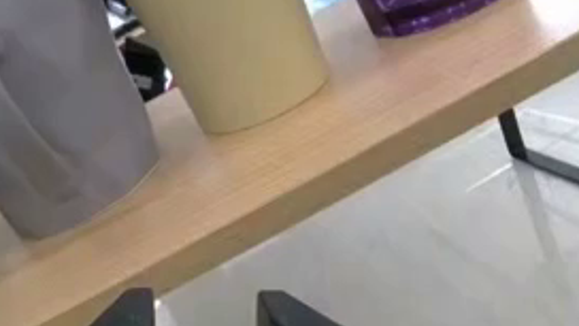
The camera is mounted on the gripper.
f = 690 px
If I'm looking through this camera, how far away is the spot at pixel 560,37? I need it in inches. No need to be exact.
~9in
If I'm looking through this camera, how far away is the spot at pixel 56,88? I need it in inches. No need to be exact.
~10in
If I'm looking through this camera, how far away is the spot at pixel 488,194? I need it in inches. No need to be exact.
~17in
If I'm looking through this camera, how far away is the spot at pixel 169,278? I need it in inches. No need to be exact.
~8in
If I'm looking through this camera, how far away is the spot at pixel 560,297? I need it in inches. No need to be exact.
~14in
